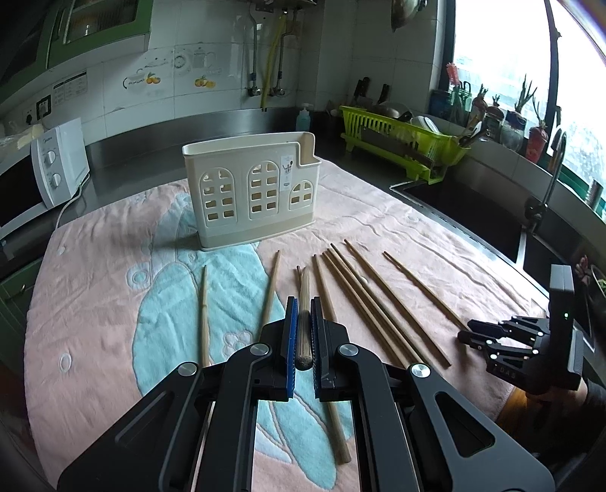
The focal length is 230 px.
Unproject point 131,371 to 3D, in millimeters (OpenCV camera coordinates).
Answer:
(-177, 129, 161)

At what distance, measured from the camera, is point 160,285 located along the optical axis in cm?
25.6

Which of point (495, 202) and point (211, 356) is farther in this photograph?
point (495, 202)

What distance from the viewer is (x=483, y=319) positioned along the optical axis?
0.251 m

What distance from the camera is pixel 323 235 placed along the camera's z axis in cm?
36.5

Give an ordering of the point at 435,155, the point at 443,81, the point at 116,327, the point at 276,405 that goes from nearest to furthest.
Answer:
1. the point at 276,405
2. the point at 116,327
3. the point at 435,155
4. the point at 443,81

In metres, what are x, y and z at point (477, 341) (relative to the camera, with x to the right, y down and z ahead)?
(0.201, 0.113, 0.202)

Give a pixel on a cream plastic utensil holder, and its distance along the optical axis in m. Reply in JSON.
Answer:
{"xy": [251, 189], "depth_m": 0.293}

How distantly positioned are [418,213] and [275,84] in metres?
0.983

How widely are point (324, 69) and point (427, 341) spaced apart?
4.003 feet

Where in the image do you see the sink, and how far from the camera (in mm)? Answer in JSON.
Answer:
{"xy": [473, 211], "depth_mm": 585}

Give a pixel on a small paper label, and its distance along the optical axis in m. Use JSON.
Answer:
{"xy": [287, 171], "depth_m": 0.305}

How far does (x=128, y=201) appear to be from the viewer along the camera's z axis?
0.418m

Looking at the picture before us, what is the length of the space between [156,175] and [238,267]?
502 mm

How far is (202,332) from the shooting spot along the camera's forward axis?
214 millimetres

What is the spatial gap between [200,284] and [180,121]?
91.4 centimetres

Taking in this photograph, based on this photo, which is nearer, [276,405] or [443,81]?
[276,405]

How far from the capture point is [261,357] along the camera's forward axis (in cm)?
7.0

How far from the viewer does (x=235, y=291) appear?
10.56 inches

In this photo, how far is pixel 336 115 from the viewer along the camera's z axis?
39.58 inches

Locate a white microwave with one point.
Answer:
(57, 166)

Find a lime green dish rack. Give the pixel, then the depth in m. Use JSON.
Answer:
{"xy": [401, 139], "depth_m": 0.676}
